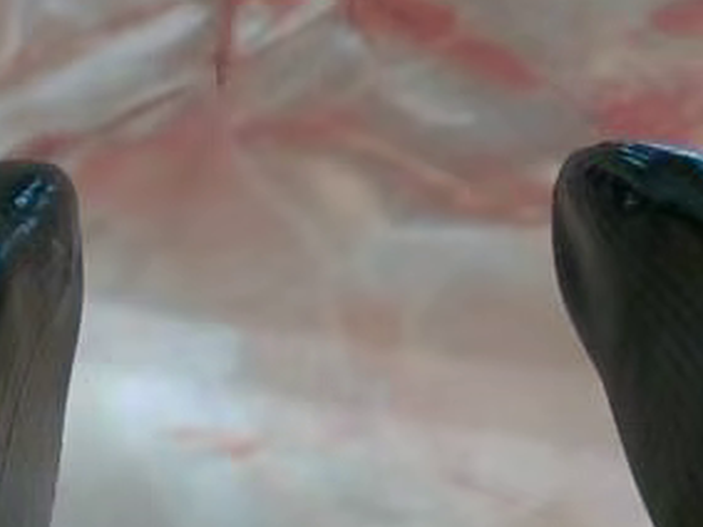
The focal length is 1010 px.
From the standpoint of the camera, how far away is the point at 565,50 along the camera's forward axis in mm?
264

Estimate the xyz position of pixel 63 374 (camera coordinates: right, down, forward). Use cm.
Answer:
(-2.6, 1.0, 8.8)

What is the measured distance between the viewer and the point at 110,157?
247mm

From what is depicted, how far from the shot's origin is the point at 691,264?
77 millimetres

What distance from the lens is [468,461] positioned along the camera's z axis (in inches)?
6.57

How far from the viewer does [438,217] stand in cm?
21.7

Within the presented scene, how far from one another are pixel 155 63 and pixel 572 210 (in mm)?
204

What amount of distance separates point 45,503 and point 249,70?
0.21 meters

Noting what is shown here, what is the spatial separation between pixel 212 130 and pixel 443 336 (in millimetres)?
94

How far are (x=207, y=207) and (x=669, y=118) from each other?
10.6cm

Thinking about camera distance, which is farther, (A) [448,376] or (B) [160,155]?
(B) [160,155]

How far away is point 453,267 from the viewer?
204mm

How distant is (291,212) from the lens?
223 mm

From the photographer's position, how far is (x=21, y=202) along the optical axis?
0.262ft

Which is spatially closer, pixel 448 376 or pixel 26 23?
pixel 448 376

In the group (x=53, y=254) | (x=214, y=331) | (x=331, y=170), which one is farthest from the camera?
(x=331, y=170)

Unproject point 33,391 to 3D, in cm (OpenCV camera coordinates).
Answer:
(-2.4, 0.9, 7.2)

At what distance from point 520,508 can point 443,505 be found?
0.01 meters

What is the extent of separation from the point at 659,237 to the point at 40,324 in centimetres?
4.8

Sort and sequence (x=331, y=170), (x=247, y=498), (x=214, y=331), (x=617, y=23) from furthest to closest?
1. (x=617, y=23)
2. (x=331, y=170)
3. (x=214, y=331)
4. (x=247, y=498)

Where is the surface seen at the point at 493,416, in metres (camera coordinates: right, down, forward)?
(0.023, 0.026, 0.174)

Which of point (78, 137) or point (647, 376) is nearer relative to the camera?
point (647, 376)

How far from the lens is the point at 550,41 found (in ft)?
0.88
